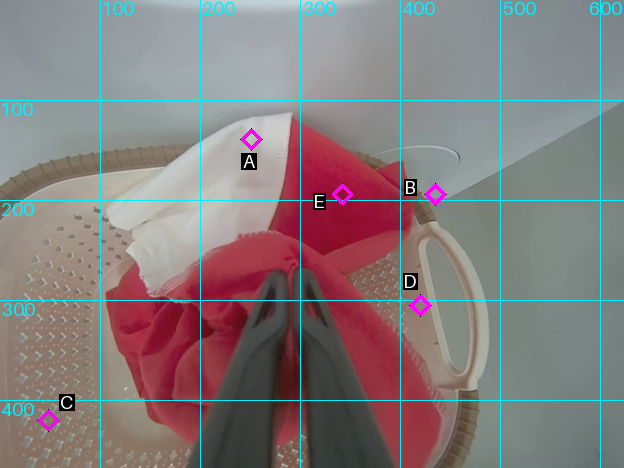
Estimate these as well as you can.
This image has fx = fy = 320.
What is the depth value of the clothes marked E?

23.2 centimetres

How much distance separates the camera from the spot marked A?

22.5 centimetres

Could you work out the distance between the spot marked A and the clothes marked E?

7.6 centimetres

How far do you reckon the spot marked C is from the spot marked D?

28.2 centimetres

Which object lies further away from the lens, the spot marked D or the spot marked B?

The spot marked B

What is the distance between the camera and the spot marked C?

18.5 centimetres

